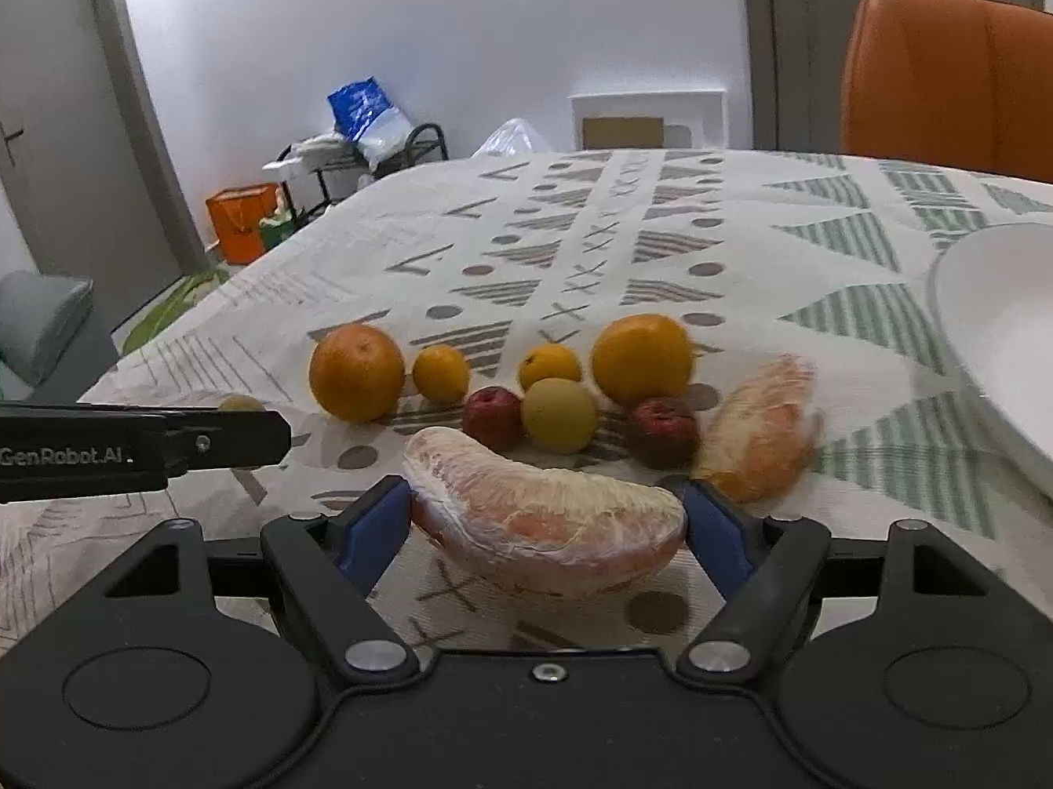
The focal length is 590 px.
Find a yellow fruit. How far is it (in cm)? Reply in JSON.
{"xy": [558, 414], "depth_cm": 20.1}
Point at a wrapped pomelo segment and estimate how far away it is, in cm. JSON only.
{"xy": [548, 520], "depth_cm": 11.1}
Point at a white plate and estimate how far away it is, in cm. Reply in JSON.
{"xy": [1035, 347], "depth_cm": 19.5}
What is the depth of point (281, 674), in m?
0.049
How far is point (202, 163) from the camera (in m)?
2.281
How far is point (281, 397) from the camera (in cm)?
26.1
